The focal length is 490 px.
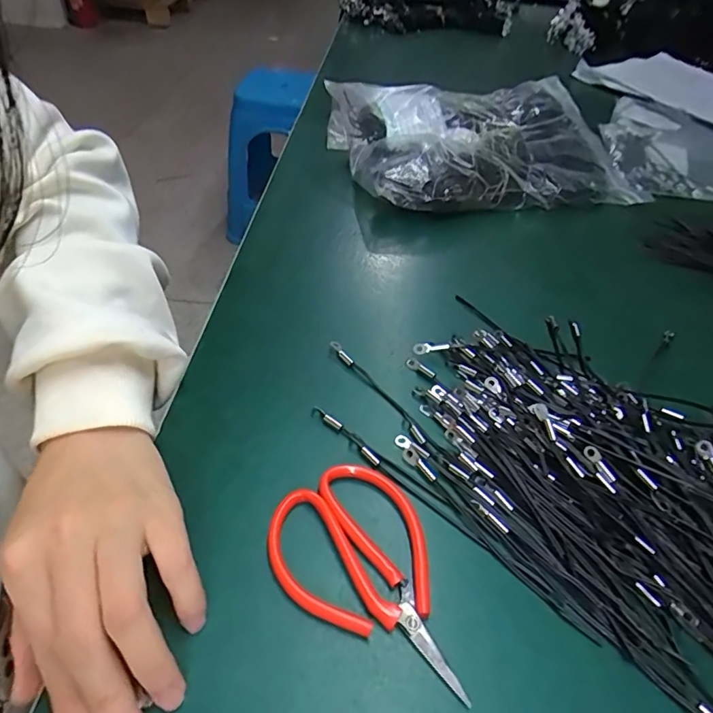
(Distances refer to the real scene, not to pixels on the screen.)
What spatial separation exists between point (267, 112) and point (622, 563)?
62.12 inches

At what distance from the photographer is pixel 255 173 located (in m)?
1.538

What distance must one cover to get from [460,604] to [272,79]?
1613mm

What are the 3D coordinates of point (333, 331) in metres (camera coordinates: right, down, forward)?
(-0.017, -0.018, 0.351)

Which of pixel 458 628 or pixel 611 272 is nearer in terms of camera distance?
pixel 458 628

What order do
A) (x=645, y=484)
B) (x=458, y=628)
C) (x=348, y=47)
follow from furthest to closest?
(x=348, y=47) → (x=645, y=484) → (x=458, y=628)

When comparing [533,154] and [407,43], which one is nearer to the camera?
[533,154]

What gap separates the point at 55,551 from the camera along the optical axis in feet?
0.630

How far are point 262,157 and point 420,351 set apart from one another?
1.388 metres

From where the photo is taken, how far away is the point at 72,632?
0.181 m

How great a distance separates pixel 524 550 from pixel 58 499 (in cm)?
21.4

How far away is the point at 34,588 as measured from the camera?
19.0 centimetres

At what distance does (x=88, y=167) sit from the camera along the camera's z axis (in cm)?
30.5

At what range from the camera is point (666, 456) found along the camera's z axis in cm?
27.6

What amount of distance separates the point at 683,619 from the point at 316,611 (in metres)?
0.168

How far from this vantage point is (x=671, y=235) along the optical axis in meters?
0.459

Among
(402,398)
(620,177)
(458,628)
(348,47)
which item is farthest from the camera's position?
(348,47)

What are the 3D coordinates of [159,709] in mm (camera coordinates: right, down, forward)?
(-77, 139, 194)

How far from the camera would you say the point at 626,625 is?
0.732 feet

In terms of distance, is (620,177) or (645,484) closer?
(645,484)

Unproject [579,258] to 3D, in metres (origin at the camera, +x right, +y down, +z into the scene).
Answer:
(0.223, -0.097, 0.492)

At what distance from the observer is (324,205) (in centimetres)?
47.4

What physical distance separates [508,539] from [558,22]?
1031mm
